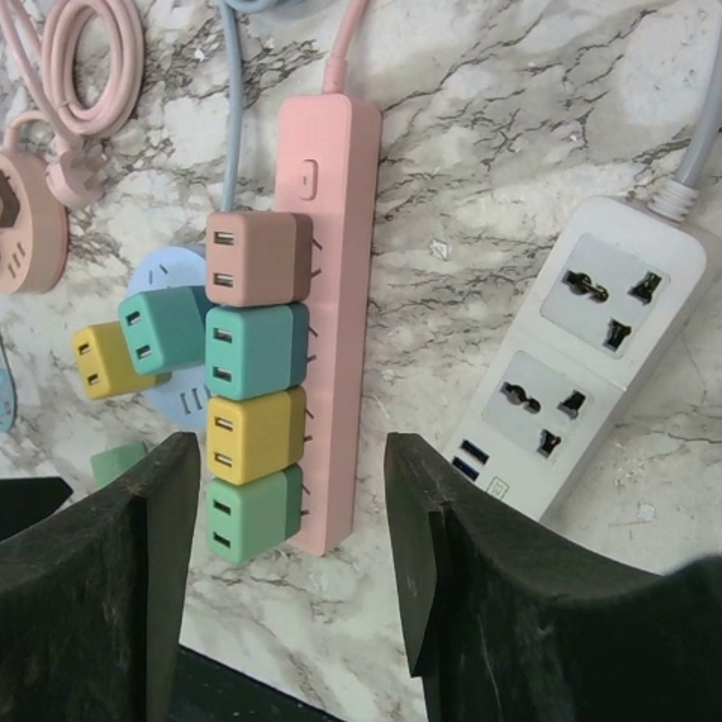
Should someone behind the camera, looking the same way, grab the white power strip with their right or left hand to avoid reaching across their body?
Right.
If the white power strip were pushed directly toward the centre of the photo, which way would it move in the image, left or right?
Left.
